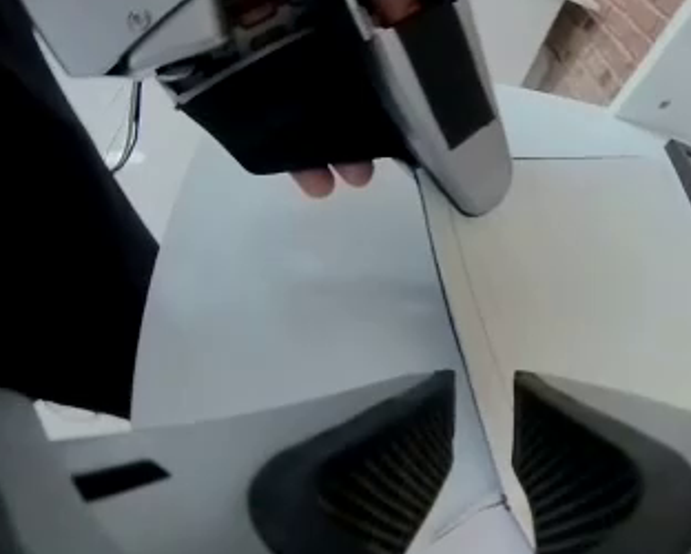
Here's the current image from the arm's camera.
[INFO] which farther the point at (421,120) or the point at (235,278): The point at (235,278)
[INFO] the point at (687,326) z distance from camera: 14.5 centimetres
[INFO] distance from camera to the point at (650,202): 19.1 centimetres
